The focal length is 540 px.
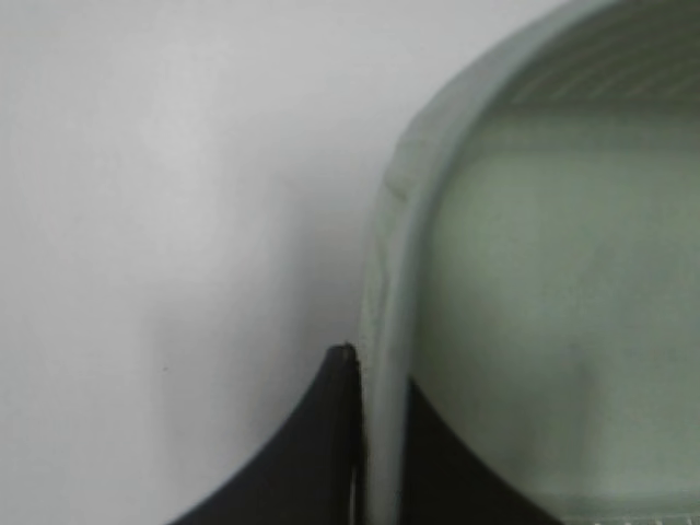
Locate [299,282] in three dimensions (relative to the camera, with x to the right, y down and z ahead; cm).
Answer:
(-2.0, 1.5, 20.8)

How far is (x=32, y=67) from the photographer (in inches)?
7.39

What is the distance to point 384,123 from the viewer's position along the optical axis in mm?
206

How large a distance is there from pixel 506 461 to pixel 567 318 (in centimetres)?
5.3

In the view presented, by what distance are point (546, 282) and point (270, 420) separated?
0.117 m

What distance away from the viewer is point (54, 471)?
0.203 meters

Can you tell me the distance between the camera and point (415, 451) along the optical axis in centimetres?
7.8

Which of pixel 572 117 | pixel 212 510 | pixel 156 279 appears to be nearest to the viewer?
pixel 212 510

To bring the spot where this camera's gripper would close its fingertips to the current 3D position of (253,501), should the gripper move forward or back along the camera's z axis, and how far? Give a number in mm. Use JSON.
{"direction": "back", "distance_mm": 55}

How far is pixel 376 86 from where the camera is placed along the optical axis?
204 millimetres

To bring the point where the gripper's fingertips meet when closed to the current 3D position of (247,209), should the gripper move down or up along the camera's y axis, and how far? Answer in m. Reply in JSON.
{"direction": "up", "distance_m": 0.049}

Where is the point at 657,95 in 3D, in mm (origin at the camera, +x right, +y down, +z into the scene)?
(100, -49, 177)

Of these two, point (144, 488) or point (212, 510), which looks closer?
point (212, 510)

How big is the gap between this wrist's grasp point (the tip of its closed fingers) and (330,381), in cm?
2.4

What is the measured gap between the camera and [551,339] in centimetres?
18.3

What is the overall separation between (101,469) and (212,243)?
0.096m

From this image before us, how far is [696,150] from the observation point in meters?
0.180

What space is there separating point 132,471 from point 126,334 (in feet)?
0.177

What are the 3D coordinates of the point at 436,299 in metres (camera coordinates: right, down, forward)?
(0.029, 0.018, 0.180)

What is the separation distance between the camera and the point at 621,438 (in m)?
0.187

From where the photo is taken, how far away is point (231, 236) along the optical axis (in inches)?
7.99

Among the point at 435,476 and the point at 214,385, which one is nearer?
the point at 435,476

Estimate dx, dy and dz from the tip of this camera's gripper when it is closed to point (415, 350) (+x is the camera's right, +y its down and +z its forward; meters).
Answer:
(0.019, 0.000, 0.062)

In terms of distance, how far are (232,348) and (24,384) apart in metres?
0.075

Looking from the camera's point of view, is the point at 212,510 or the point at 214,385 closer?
the point at 212,510

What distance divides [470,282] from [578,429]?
0.208ft

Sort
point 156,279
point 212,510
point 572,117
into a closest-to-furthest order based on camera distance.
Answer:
point 212,510 < point 572,117 < point 156,279
